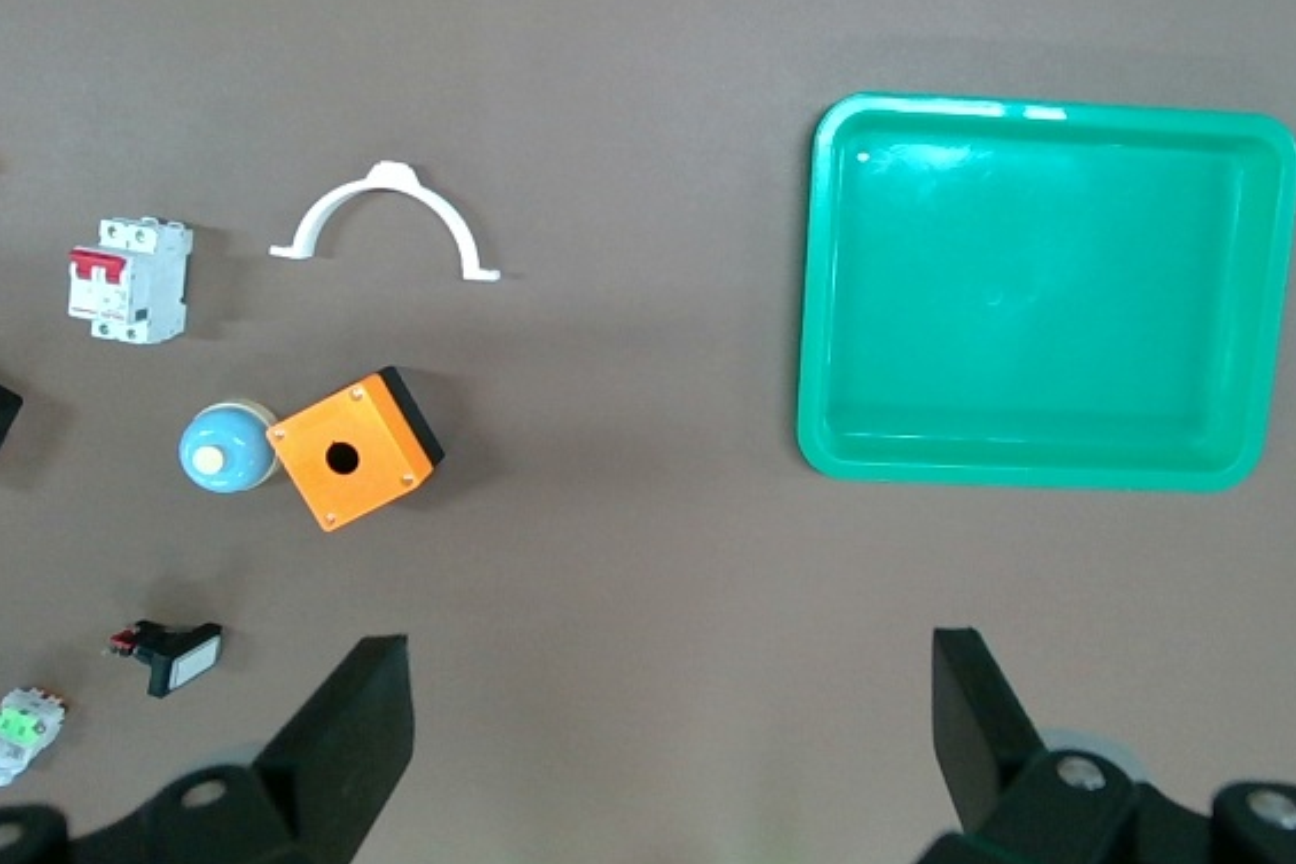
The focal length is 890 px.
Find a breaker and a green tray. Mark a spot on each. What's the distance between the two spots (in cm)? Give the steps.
Breaker: pixel (125, 292), depth ≈ 54.9 cm
Green tray: pixel (1049, 280), depth ≈ 62.8 cm
Gap across the image ≈ 60.4 cm
Depth gap = 62.8 - 54.9 = 7.9 cm
Distance = sqrt(gap across the image^2 + depth gap^2) = sqrt(60.4^2 + 7.9^2) = 60.9 cm
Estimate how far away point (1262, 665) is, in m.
0.677
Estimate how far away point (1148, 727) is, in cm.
68.2
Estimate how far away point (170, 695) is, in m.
0.656
